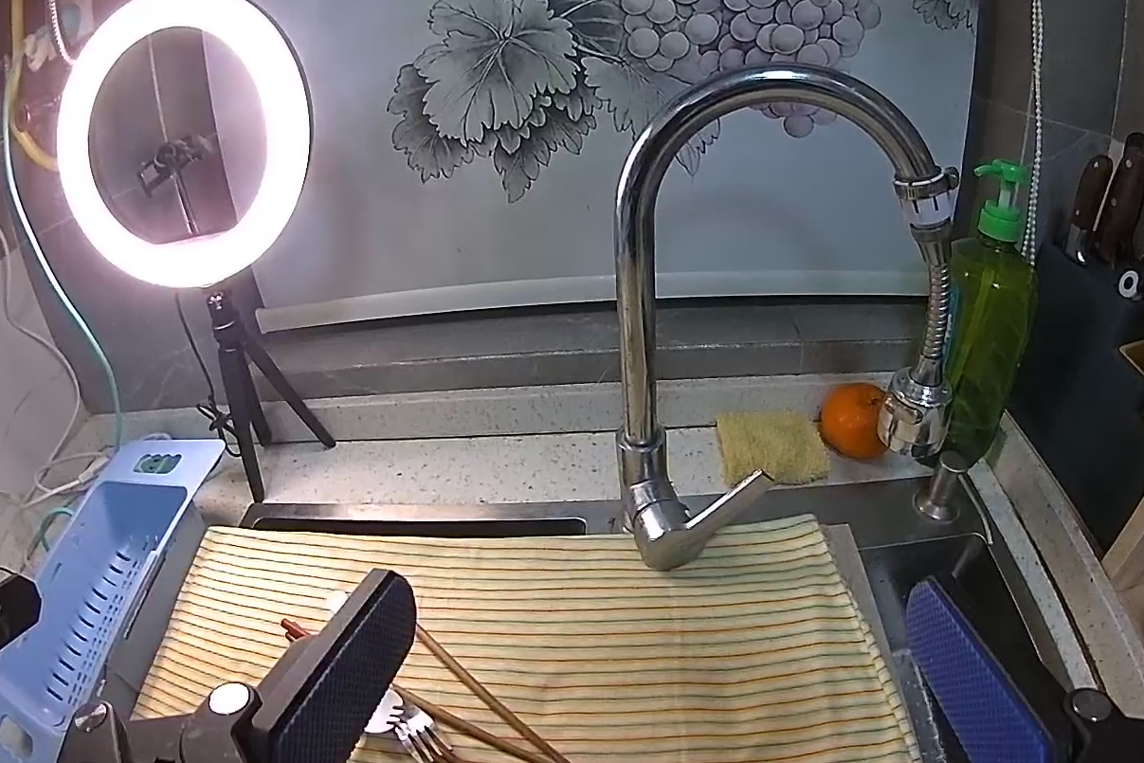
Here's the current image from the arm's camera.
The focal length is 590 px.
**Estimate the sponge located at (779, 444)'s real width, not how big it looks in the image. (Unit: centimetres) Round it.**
9 cm.

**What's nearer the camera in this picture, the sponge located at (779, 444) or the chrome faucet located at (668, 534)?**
The chrome faucet.

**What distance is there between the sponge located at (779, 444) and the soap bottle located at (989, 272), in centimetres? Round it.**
24 cm.

